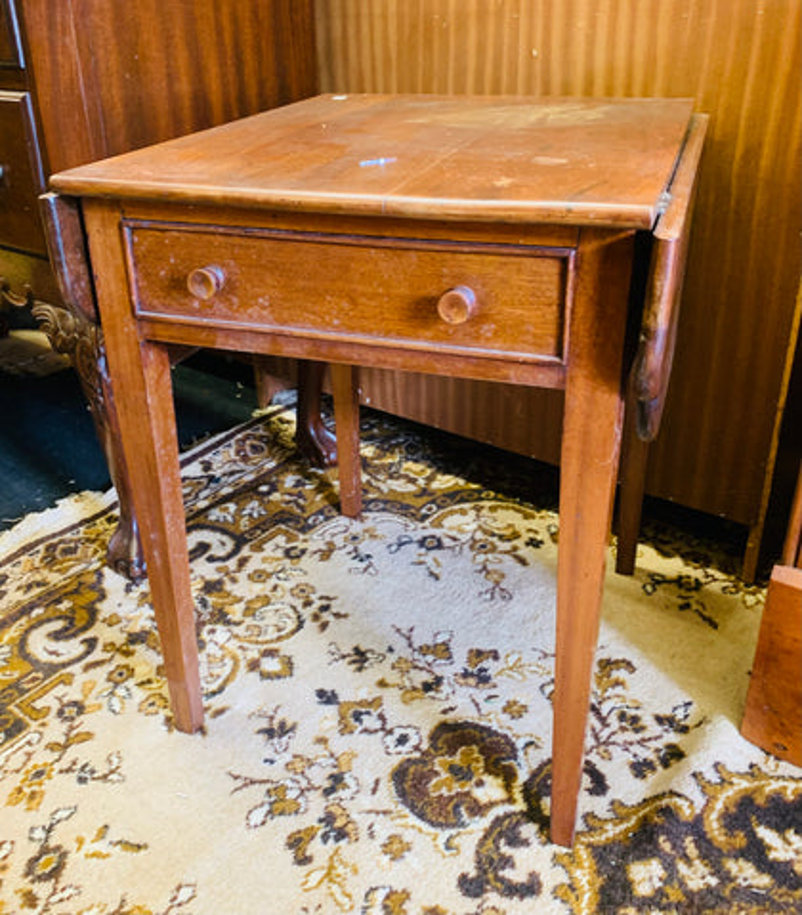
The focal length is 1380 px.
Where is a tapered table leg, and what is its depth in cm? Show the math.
Pixel: (587, 509)
Endpoints: (558, 841), (604, 245)
Span in the image = √((604 - 558)² + (841 - 245)²) = 598 px
Real span ≈ 58.9 cm
Distance = focal length · real span / span in the image = 1380 · 58.9 / 598 = 135.9 cm
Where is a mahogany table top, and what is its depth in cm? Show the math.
Pixel: (419, 159)
Endpoints: (52, 182), (676, 153)
Span in the image = √((676 - 52)² + (182 - 153)²) = 625 px
Real span ≈ 64.8 cm
Distance = focal length · real span / span in the image = 1380 · 64.8 / 625 = 143.1 cm
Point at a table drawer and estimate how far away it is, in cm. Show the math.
Pixel: (356, 289)
Endpoints: (134, 270), (562, 304)
Span in the image = √((562 - 134)² + (304 - 270)²) = 429 px
Real span ≈ 42.4 cm
Distance = focal length · real span / span in the image = 1380 · 42.4 / 429 = 136.4 cm
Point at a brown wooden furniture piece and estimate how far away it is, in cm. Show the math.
Pixel: (398, 297)
Endpoints: (100, 297), (667, 297)
Span in the image = 667 - 100 = 567 px
Real span ≈ 56.8 cm
Distance = focal length · real span / span in the image = 1380 · 56.8 / 567 = 138.2 cm
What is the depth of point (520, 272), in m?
1.295
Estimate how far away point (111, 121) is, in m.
1.790
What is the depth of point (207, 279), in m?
1.408
